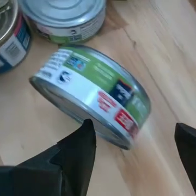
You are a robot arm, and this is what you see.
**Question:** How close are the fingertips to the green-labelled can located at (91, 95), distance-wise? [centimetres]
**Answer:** The green-labelled can located at (91, 95) is 3.7 centimetres away.

